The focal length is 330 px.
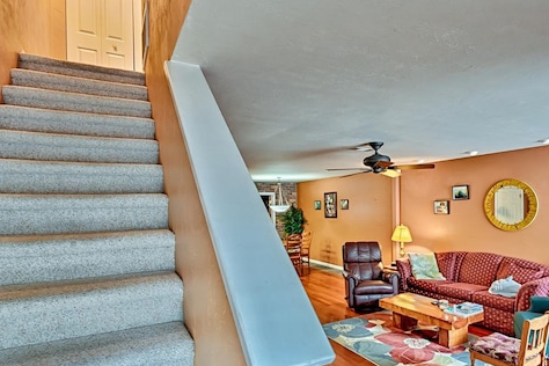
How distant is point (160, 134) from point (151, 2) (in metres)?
0.91

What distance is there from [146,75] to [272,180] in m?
6.10

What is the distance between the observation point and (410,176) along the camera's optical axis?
19.9 feet

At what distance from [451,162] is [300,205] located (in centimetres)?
515

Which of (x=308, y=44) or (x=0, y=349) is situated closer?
(x=0, y=349)

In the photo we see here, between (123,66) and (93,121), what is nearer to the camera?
(93,121)

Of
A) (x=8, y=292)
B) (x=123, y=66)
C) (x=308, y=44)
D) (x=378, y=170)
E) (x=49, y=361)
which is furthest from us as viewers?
(x=123, y=66)

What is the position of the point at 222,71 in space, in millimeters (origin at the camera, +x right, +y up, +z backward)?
(-255, 568, -1763)

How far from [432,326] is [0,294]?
4.05m

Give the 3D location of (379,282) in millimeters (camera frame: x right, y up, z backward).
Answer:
(1712, -1609, -5069)

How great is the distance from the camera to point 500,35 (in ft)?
4.37

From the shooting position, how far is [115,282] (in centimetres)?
131

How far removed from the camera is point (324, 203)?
28.6 ft

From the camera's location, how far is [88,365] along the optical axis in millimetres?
1000

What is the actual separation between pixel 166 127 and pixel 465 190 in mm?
4896

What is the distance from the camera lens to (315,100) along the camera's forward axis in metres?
2.24

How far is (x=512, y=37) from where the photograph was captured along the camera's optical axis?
135 cm

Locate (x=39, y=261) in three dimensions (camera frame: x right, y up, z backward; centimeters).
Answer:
(-92, -32, -136)

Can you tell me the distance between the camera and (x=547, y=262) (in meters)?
3.95

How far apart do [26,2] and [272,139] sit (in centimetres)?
222

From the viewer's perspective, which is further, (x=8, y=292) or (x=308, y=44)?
(x=308, y=44)

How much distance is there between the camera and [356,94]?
212 centimetres

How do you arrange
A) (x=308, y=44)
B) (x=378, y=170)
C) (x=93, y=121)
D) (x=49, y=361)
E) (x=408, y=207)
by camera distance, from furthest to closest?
(x=408, y=207), (x=378, y=170), (x=93, y=121), (x=308, y=44), (x=49, y=361)
